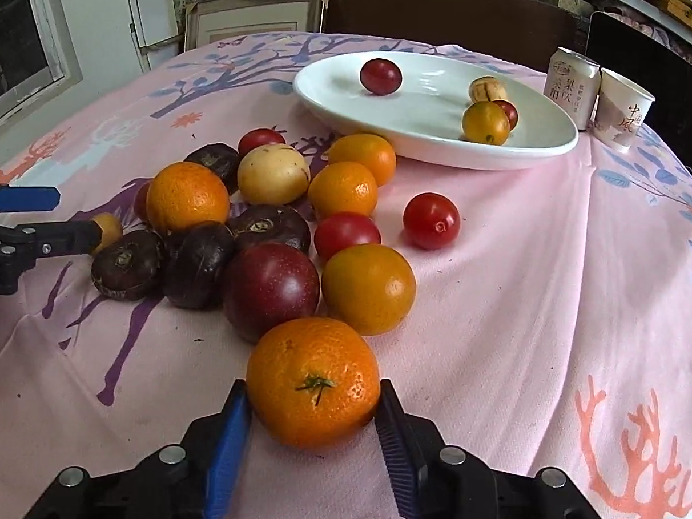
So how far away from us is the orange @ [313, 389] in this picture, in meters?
0.096 m

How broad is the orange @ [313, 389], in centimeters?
4.1 cm

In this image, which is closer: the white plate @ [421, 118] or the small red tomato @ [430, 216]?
the small red tomato

